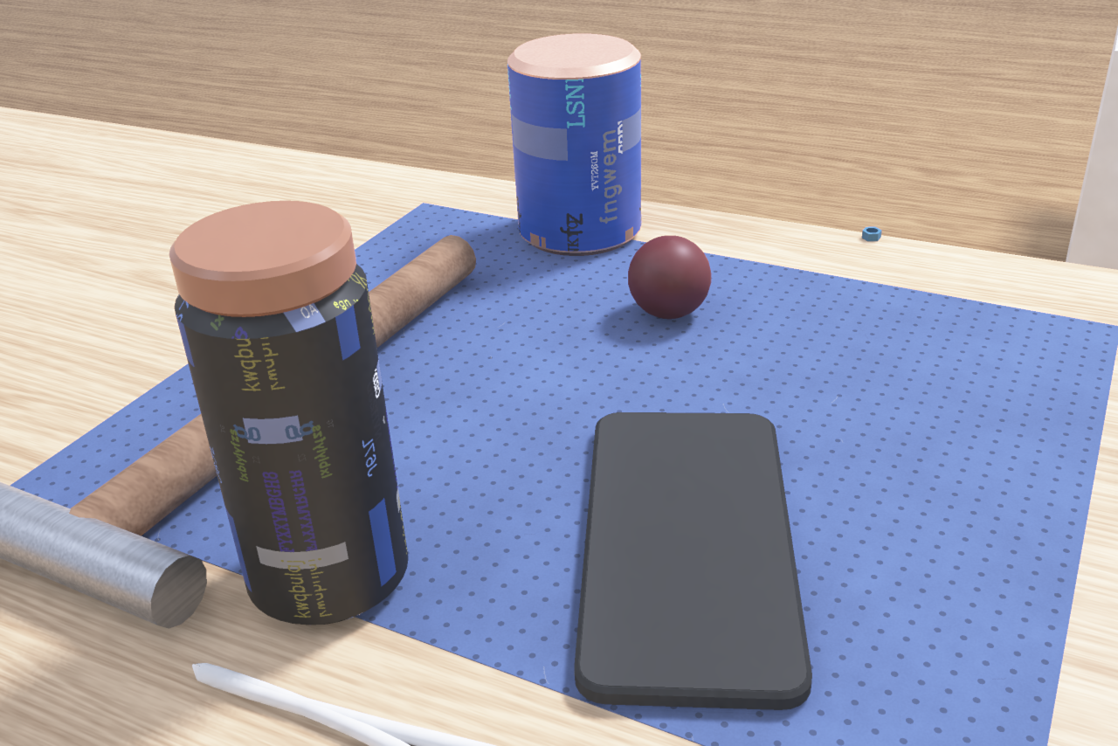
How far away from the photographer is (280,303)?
0.327 metres

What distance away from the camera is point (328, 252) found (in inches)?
13.10

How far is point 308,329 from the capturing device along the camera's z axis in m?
0.333

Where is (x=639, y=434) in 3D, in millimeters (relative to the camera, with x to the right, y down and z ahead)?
(35, 26, 476)

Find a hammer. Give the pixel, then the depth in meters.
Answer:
(169, 478), 0.444 meters

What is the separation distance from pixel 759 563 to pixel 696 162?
2.461 m

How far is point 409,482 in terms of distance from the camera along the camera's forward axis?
18.42 inches

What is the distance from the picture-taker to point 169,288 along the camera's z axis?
63.2cm

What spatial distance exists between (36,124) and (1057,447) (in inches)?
31.12

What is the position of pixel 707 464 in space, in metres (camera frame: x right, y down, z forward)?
(0.061, 0.038, 0.456)

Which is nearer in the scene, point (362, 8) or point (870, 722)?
point (870, 722)

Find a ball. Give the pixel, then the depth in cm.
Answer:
(669,277), 54.9 cm

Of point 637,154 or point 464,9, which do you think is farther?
point 464,9

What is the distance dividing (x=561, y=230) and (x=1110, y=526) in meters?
0.326

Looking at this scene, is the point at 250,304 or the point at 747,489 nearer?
the point at 250,304

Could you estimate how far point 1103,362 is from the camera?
1.720 feet

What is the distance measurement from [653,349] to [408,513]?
6.41 inches

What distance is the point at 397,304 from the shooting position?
22.08 inches

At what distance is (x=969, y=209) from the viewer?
2475 millimetres
